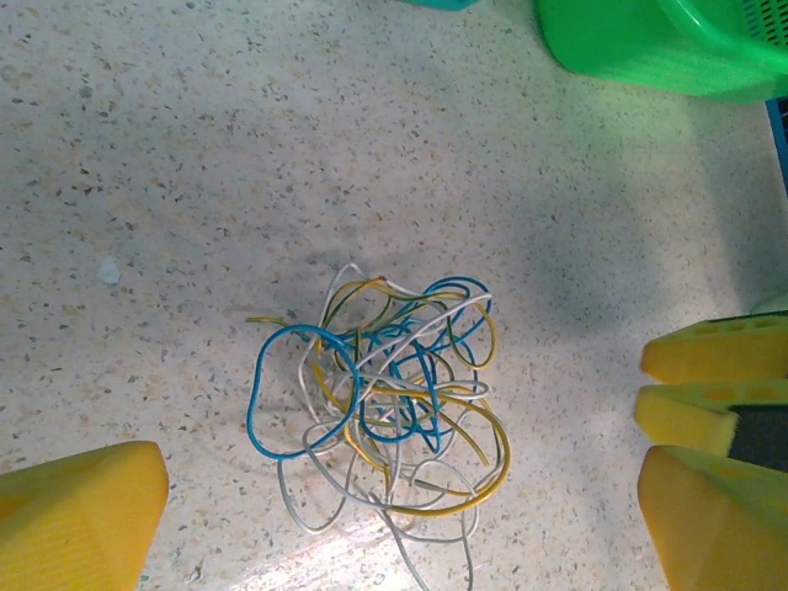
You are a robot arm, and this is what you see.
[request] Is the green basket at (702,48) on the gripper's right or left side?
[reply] right
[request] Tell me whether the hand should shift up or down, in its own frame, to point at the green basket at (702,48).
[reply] up
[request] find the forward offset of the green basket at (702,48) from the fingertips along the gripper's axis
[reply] 23.0 cm
